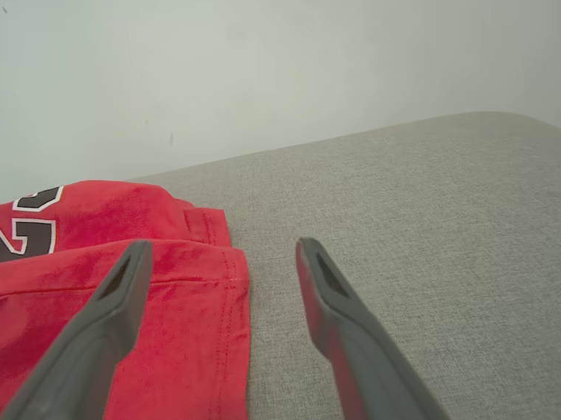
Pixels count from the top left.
Q: How big is the depth gap between the point at (346, 89) and the point at (78, 329)?
A: 0.12 m
B: 0.20 m
C: 0.33 m
D: 0.55 m
A: D
Q: how far away is the point at (310, 414) from the camera in this shot
A: 0.05 m
B: 0.31 m
C: 0.17 m
D: 0.09 m
A: C
Q: closest to cam between the point at (336, 212) and the point at (216, 35)?
A: the point at (336, 212)
B: the point at (216, 35)
A: A
Q: Tell me if the point at (124, 120) is nearer to the camera than 1 m.
A: Yes
B: No
A: A
Q: Need depth of the point at (311, 79) from the camera.
A: 1.03 m
B: 0.61 m
A: B
